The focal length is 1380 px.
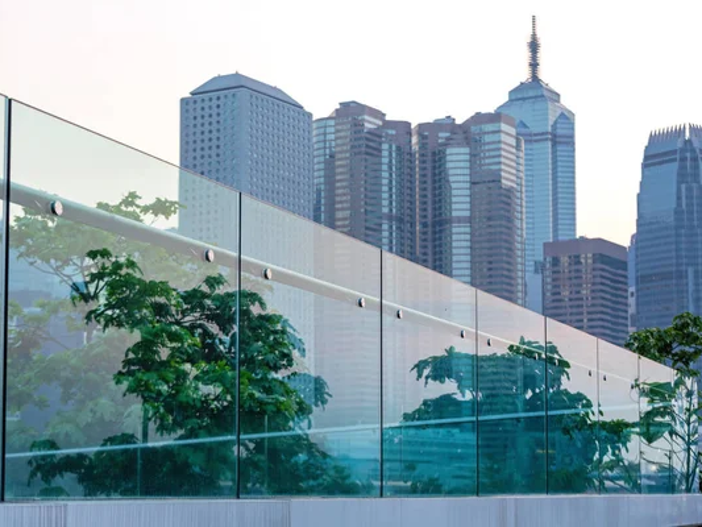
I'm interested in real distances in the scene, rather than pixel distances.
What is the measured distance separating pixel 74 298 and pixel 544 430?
226 inches

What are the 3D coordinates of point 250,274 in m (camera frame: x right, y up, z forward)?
(-0.41, -0.05, 5.67)

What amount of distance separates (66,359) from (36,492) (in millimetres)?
443

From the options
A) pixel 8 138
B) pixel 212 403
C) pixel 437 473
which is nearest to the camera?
pixel 8 138

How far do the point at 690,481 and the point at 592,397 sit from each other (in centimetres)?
415

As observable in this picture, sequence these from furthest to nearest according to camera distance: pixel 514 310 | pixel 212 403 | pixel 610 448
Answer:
1. pixel 610 448
2. pixel 514 310
3. pixel 212 403

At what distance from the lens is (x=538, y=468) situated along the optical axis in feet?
31.2

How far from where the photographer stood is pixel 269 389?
5.82 m

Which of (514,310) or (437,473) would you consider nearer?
(437,473)

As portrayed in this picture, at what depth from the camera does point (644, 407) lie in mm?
12528

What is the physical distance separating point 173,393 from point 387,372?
2.15m

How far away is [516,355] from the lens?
924cm

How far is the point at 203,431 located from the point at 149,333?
1.76ft

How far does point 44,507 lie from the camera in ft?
13.2

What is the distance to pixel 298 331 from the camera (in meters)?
6.03

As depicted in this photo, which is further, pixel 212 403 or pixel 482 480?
pixel 482 480

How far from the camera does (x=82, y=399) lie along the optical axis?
14.9 ft

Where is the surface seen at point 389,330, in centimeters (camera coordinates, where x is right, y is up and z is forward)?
(20, -34, 705)

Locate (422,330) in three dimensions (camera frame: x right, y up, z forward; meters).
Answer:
(0.39, -0.36, 7.51)

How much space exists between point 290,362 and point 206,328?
74 cm

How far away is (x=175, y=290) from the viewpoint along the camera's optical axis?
5110mm

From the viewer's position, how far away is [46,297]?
4.36 meters

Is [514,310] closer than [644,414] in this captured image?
Yes
